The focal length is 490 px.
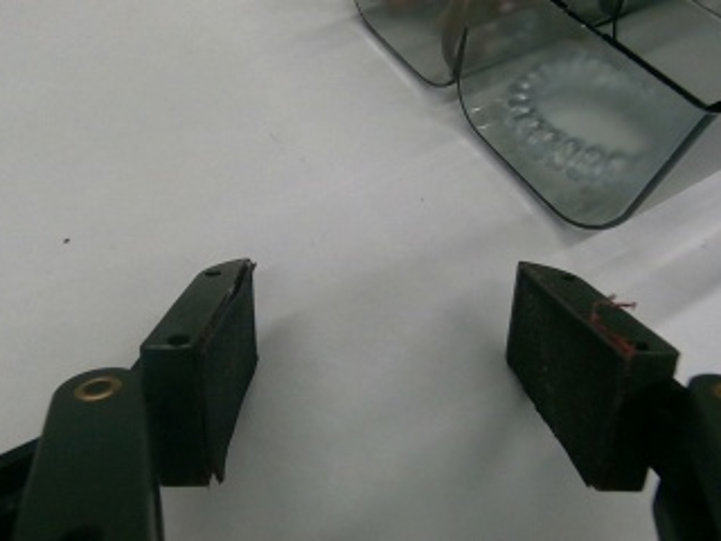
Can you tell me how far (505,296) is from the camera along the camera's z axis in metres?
0.118

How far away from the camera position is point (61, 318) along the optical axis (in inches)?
4.30

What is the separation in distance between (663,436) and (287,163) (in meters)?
0.106

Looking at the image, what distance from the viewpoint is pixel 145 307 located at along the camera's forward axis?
11.2 cm

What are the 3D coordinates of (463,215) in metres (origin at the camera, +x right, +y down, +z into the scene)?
(0.027, -0.014, 0.129)

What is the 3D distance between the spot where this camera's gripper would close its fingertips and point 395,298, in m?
0.005

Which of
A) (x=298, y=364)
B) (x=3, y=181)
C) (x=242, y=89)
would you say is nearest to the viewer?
(x=298, y=364)

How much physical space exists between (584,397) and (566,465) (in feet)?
0.113

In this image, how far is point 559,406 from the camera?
79 millimetres

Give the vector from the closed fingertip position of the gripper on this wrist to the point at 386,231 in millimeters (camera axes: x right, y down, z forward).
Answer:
(3, -18, 12)

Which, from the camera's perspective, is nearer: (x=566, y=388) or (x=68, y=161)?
(x=566, y=388)

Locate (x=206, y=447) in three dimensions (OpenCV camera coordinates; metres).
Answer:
(-0.021, 0.024, 0.066)

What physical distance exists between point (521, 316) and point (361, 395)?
0.121 ft

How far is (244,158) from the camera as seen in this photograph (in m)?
0.136

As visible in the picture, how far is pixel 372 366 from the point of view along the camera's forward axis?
0.351 ft

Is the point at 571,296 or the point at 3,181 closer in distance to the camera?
the point at 571,296

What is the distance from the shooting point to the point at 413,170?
0.447ft

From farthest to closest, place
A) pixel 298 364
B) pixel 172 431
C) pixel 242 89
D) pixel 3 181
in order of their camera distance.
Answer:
pixel 242 89 > pixel 3 181 > pixel 298 364 > pixel 172 431

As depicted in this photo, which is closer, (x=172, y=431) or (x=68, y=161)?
(x=172, y=431)

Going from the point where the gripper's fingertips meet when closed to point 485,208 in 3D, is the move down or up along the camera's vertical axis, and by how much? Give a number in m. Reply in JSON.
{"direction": "up", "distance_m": 0.024}

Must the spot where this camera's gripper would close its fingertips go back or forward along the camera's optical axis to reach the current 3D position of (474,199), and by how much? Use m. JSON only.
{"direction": "forward", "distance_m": 0.018}

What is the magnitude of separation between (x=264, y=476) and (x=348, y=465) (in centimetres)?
1.6

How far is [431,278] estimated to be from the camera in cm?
11.9

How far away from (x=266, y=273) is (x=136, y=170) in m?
0.051

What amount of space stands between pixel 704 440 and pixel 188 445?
2.46 inches

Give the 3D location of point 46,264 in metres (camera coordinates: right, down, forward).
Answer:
(-0.077, -0.001, 0.116)

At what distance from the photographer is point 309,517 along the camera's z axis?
0.091 meters
